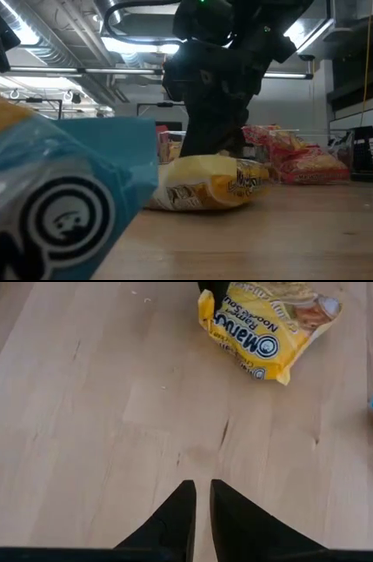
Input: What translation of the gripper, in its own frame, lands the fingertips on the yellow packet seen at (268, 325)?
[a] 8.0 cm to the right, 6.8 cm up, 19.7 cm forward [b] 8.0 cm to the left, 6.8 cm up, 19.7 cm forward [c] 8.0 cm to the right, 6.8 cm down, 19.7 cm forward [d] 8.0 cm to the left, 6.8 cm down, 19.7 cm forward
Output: a
